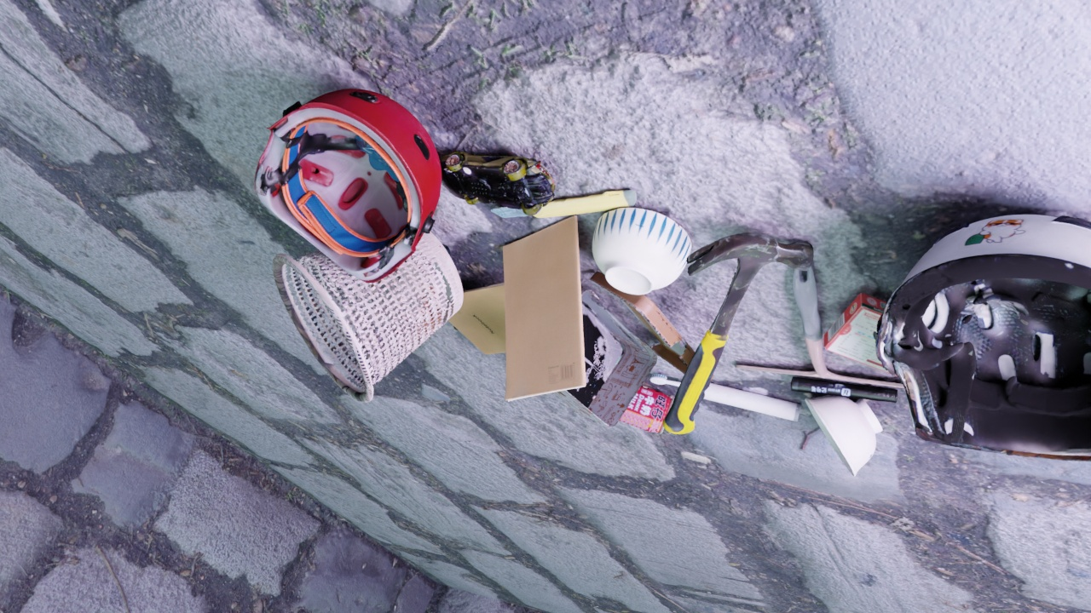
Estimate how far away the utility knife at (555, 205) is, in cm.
93.7
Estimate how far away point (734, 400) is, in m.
1.14
